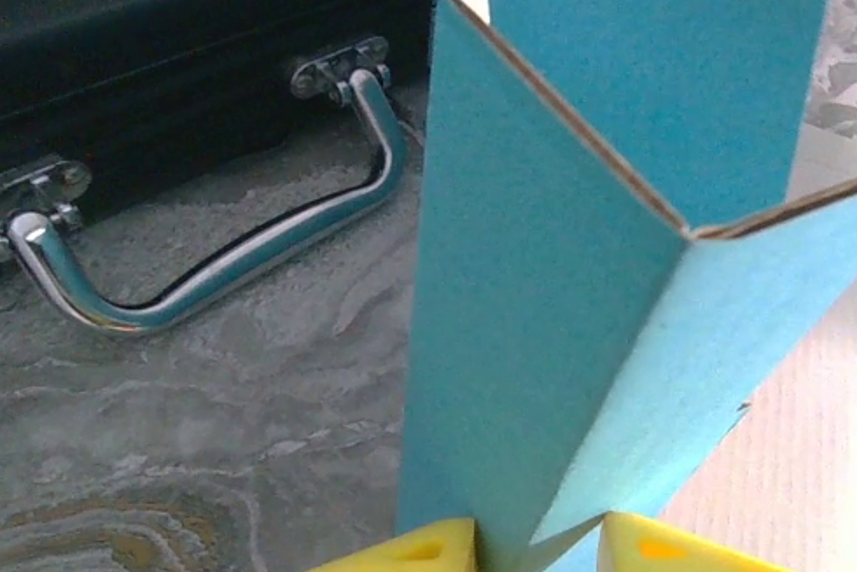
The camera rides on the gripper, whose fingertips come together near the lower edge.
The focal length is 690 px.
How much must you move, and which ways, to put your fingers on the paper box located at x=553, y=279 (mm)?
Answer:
right: 1 mm, then up: 47 mm, then back: 13 mm
